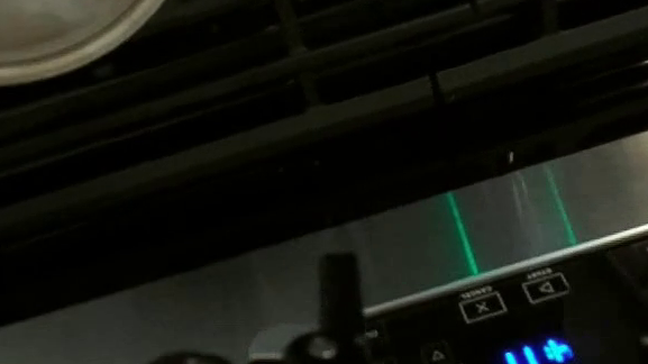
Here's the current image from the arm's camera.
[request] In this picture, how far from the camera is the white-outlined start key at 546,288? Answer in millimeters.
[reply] 384
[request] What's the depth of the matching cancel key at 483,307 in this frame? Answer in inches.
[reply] 15.2
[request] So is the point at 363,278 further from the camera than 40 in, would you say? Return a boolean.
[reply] false
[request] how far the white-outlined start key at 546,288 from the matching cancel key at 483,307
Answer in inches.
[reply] 1.2
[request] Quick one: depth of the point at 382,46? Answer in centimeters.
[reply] 48.1
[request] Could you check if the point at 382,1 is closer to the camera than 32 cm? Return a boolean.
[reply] false
